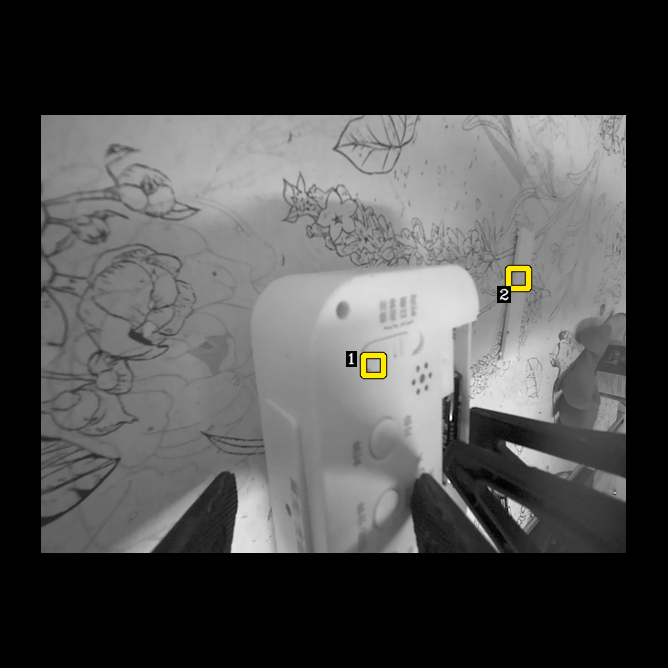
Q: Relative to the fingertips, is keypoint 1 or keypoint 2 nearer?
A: keypoint 1
